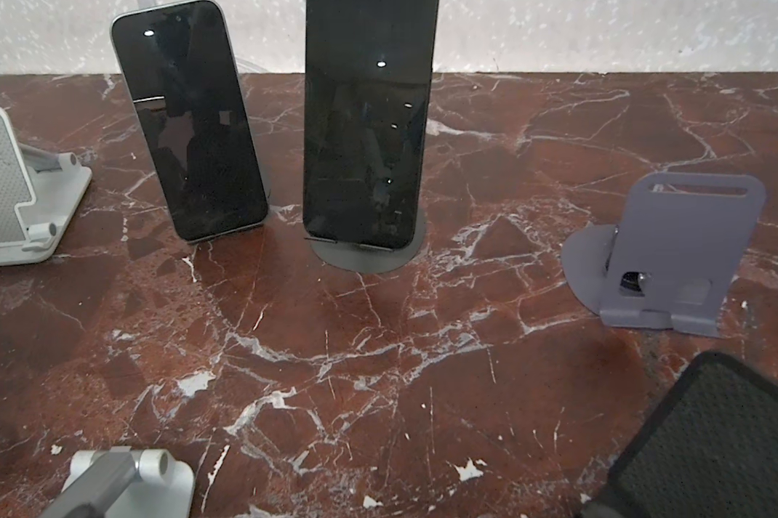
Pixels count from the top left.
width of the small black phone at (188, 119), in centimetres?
6.9cm
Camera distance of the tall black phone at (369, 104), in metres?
0.276m
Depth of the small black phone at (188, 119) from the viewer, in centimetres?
33.0cm
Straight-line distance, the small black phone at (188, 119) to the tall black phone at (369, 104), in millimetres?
129mm
